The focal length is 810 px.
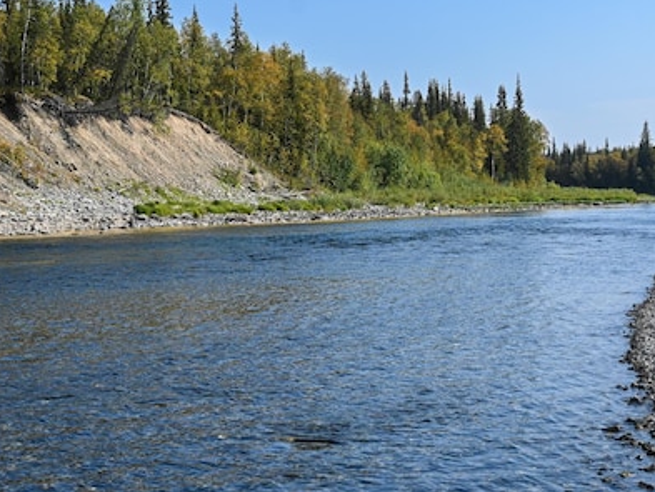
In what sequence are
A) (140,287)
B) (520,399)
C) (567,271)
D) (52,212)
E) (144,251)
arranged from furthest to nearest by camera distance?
1. (52,212)
2. (144,251)
3. (567,271)
4. (140,287)
5. (520,399)

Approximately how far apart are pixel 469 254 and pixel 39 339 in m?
28.7

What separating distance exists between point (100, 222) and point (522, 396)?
53.8 m

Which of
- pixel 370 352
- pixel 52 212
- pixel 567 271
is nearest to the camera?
pixel 370 352

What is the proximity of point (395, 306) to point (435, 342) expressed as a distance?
240 inches

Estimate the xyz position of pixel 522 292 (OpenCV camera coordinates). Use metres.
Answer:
(6.98, 1.67, 29.13)

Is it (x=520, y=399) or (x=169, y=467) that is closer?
(x=169, y=467)

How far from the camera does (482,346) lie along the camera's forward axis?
19.6 metres

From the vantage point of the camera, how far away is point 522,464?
1132 cm

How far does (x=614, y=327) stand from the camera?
2200cm

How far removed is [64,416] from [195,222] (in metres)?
59.0

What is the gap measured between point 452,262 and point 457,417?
26468 millimetres

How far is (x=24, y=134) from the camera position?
77.7 metres

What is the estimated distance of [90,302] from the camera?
26.3 meters

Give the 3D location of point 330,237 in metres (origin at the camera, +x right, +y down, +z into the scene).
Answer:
(0.23, -0.60, 57.63)

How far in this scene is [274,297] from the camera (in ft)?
90.6

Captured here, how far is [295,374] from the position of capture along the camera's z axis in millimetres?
16536

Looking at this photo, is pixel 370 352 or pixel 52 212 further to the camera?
pixel 52 212

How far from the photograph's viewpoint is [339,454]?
462 inches

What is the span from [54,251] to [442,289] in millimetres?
24494

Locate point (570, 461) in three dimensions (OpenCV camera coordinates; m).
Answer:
(3.40, 3.00, 11.44)

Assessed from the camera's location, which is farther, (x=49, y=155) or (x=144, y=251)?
(x=49, y=155)

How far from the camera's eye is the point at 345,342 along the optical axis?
65.7 ft
